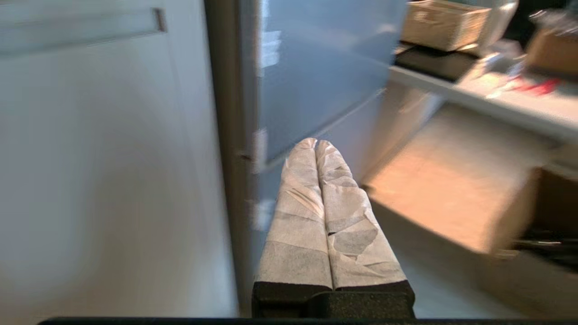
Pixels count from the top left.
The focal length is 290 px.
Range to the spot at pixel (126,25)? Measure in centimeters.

35.3 cm.

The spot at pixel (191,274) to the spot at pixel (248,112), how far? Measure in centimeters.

42.9 cm.

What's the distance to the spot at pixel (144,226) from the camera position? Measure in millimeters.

520 mm.

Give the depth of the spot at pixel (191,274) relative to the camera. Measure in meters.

0.696 m.

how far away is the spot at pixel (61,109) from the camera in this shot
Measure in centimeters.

33.9 cm.

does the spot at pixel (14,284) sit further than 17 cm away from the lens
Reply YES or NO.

YES.

